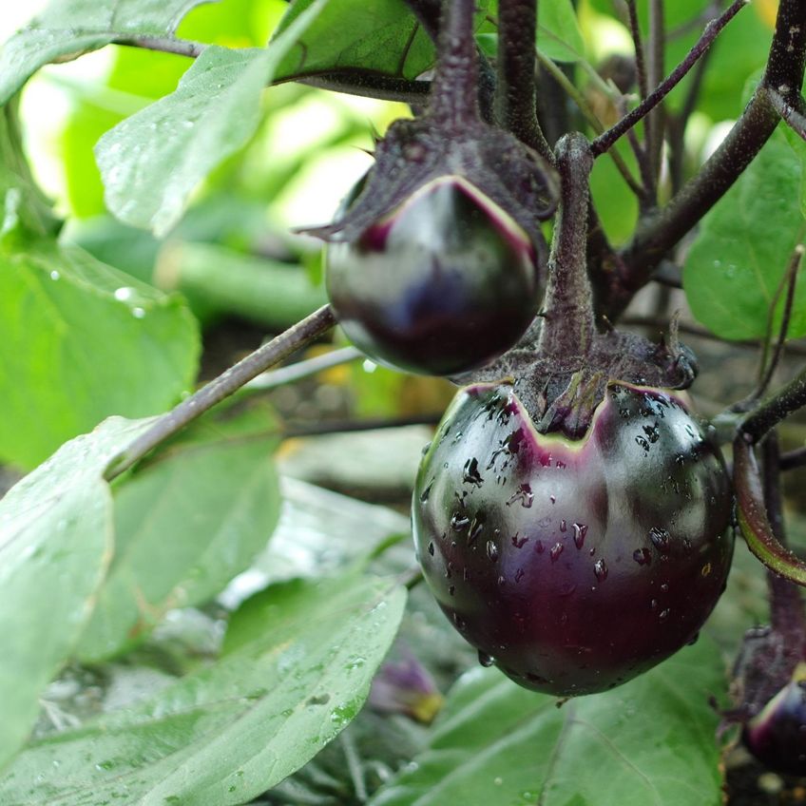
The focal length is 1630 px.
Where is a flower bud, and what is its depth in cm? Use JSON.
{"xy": [405, 691], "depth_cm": 65.5}
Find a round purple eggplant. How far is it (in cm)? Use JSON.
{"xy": [574, 535], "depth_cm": 42.7}
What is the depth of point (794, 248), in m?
0.575
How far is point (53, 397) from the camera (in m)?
0.638
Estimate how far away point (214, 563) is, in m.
0.654
